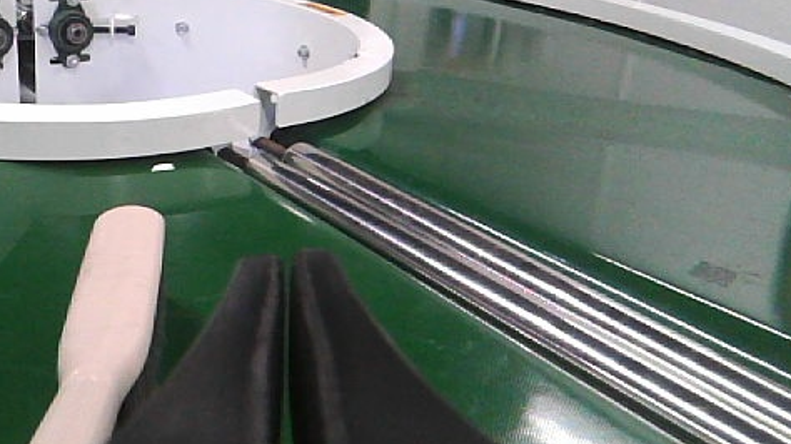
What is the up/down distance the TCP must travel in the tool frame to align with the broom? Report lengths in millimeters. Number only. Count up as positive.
-136
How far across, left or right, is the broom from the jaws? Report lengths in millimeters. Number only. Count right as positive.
-72
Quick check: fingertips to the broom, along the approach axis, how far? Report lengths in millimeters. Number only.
187
